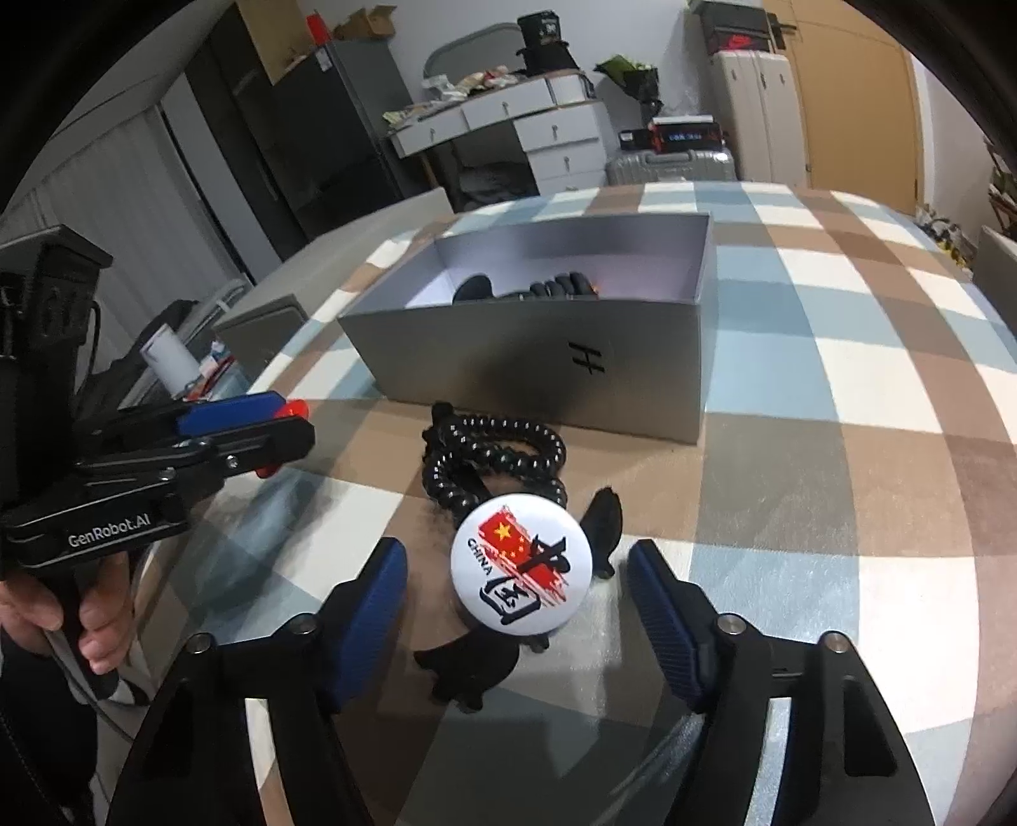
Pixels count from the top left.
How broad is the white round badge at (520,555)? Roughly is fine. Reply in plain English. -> A gripper closing on the white round badge at (520,555) needs an opening of about 41 millimeters.
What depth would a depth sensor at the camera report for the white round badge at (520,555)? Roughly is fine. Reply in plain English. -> Looking through the camera, the white round badge at (520,555) is about 109 millimeters away.
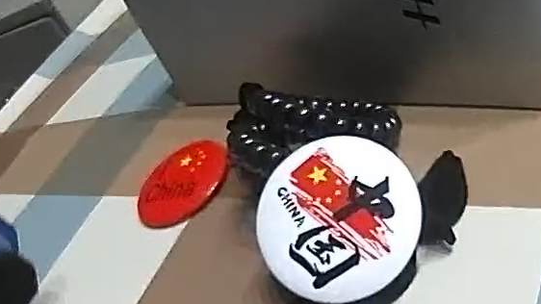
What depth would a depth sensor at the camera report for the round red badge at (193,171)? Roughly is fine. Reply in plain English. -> Looking through the camera, the round red badge at (193,171) is about 221 millimeters away.
